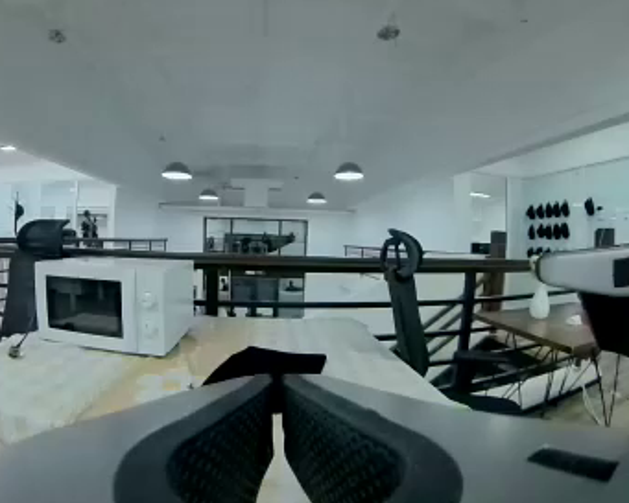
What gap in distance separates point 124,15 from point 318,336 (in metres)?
3.492

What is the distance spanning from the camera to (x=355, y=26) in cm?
255.5

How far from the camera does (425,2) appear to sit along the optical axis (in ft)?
6.986

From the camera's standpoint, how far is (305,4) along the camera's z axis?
7.394 ft

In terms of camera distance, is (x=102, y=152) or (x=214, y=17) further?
(x=102, y=152)

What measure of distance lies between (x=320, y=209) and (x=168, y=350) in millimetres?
7625

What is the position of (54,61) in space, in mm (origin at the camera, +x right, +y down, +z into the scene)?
(-2842, -2165, 1915)

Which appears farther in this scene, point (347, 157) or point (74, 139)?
point (347, 157)

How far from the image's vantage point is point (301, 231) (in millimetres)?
7951

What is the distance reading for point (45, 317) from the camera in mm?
593

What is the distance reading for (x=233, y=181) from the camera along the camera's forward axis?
254.93 inches

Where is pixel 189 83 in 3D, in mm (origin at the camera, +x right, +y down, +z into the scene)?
(-1702, -2378, 3275)

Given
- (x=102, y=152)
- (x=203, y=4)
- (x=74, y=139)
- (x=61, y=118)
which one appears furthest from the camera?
(x=102, y=152)

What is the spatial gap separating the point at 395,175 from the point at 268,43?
361.0 cm

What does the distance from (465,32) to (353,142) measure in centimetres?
296.1

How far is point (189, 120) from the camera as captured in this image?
4.188 m

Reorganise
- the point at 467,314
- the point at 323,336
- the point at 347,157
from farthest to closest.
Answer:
the point at 347,157
the point at 467,314
the point at 323,336

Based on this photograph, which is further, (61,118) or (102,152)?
(102,152)

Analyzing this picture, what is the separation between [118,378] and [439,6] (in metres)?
3.629

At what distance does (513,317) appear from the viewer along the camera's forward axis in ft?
4.586

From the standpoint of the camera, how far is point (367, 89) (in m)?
3.662

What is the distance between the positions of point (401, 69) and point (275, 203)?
16.222ft

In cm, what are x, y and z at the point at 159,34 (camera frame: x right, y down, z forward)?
(-165.5, -246.1, 230.9)
